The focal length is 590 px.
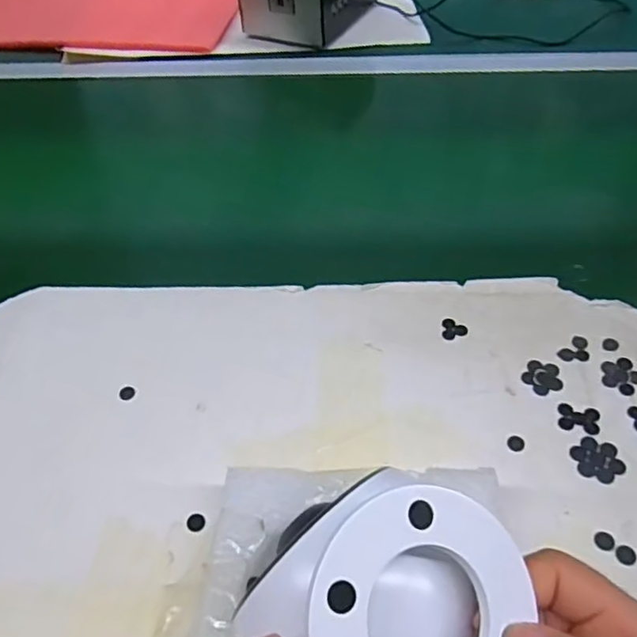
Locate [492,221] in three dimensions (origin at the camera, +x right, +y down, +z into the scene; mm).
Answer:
(449, -251, 1530)

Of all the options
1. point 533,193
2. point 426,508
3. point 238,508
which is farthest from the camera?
point 533,193

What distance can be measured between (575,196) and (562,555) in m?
1.407

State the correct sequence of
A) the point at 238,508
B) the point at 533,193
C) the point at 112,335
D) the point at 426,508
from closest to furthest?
1. the point at 426,508
2. the point at 238,508
3. the point at 112,335
4. the point at 533,193

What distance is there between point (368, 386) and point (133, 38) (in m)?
0.696

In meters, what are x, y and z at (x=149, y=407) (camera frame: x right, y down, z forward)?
(-0.114, 0.060, 0.402)

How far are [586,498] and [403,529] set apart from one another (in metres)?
0.191

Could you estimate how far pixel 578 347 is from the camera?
42.1cm

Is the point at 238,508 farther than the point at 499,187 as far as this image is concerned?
No

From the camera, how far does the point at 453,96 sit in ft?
4.582

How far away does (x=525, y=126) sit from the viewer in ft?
4.698

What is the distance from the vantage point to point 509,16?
2.545 ft

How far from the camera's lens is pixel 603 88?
1334mm

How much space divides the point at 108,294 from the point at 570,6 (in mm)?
761

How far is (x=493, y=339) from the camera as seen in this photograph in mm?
429

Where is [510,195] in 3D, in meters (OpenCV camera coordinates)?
(0.492, -0.314, 1.517)

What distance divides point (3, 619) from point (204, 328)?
20.7 centimetres

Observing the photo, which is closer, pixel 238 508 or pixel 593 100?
pixel 238 508

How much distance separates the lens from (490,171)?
1.492m

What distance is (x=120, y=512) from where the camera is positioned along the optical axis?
355mm

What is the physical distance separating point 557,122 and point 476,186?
9.23 inches

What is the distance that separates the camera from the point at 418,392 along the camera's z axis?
1.326 feet

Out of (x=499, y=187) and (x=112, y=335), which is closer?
(x=112, y=335)
